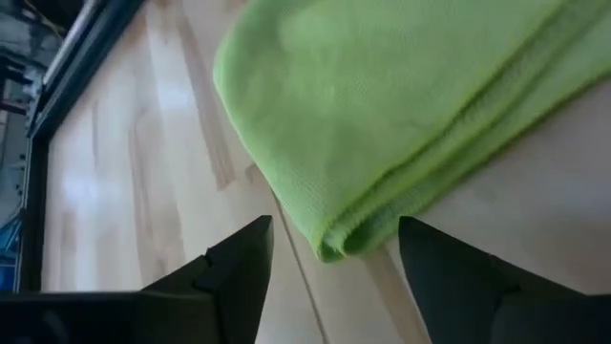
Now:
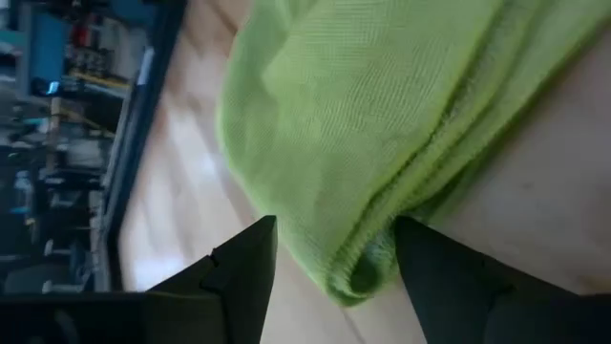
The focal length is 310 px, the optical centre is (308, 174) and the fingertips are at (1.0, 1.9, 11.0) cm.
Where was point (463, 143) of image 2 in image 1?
[471, 146]
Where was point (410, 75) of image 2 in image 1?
[436, 71]
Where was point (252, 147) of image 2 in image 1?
[255, 94]
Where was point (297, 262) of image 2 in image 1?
[288, 212]
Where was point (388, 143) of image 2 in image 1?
[402, 128]
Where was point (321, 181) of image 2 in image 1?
[331, 146]
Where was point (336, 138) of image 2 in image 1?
[350, 109]
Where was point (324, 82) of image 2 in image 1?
[349, 52]
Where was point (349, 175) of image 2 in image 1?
[362, 148]
